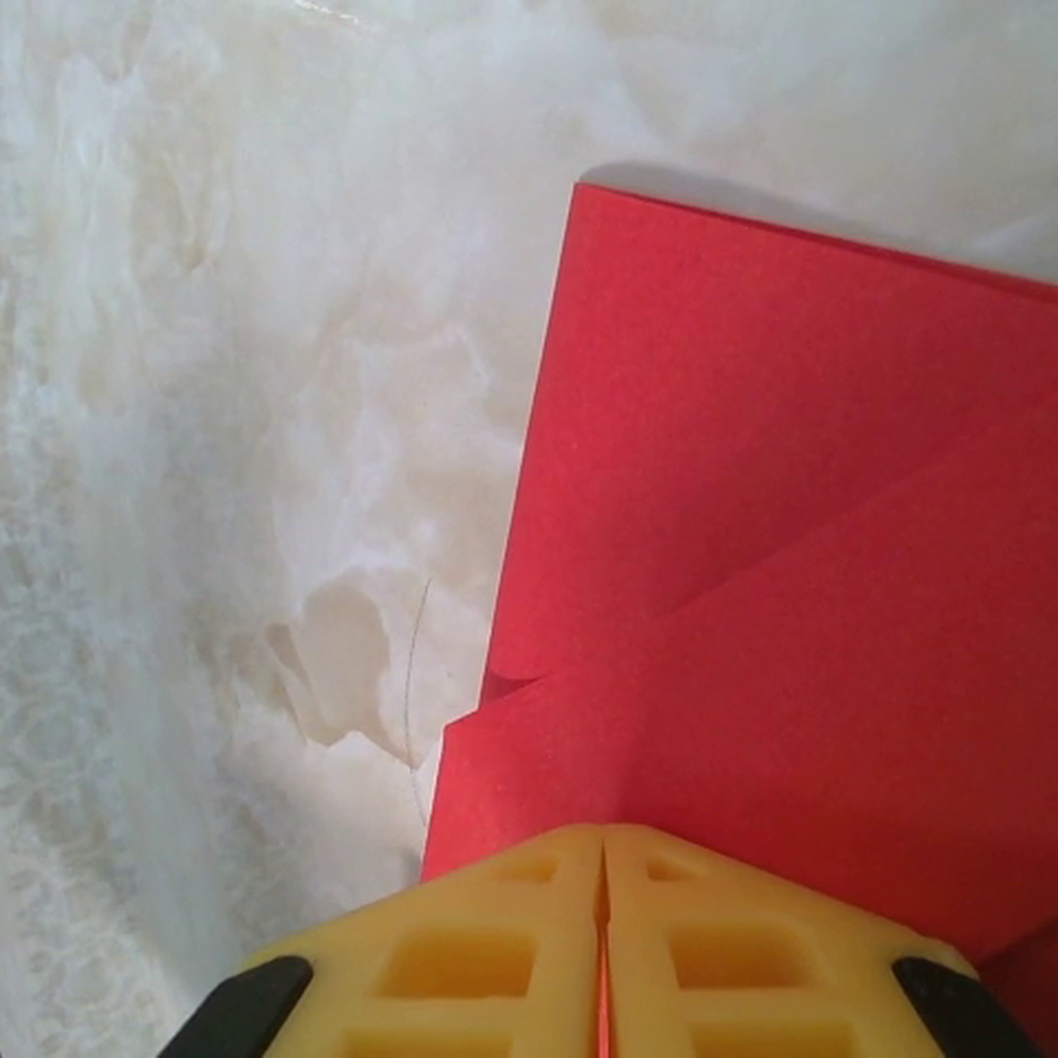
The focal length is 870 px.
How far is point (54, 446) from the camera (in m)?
0.230
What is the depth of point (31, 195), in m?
0.212
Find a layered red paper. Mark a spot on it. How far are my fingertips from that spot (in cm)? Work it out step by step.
Where the fingertips would meet: at (610, 866), depth: about 9.3 cm
Layered red paper: at (904, 583), depth: about 6.4 cm
Ahead = object depth - fingertip depth = 6.4 - 9.3 = -2.9 cm
Right of the fingertips: about 2.1 cm
Down from the fingertips: about -3.2 cm
Distance = sqrt(ahead^2 + right^2 + down^2) = sqrt((-2.9)^2 + 2.1^2 + (-3.2)^2) = 4.8 cm
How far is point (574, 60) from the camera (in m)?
0.084
